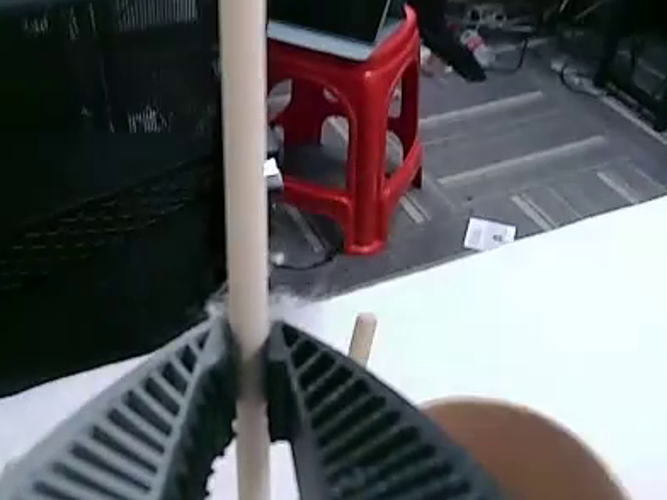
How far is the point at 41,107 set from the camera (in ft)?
1.864

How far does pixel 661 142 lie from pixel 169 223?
62.29 inches

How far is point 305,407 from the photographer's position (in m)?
0.109

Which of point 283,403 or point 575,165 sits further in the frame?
point 575,165

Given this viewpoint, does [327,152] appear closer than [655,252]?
No

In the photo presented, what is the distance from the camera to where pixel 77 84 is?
1.838ft

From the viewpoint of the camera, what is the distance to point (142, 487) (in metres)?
0.092

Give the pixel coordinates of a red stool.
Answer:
(344, 104)

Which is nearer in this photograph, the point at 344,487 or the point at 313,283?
the point at 344,487

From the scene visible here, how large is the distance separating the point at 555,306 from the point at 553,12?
85.45 inches

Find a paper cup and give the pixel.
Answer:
(540, 483)

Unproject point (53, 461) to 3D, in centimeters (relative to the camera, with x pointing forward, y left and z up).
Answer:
(9.2, 3.3, -2.5)

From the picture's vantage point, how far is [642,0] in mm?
2001

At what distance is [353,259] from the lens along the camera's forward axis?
5.308 ft

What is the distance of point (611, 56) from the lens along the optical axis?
2083 millimetres

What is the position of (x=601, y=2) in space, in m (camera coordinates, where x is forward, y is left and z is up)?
(2.178, -0.755, 0.699)

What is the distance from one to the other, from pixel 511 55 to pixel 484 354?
193.9 centimetres

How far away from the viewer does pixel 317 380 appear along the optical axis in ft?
0.373

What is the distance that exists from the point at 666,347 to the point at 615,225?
0.383ft
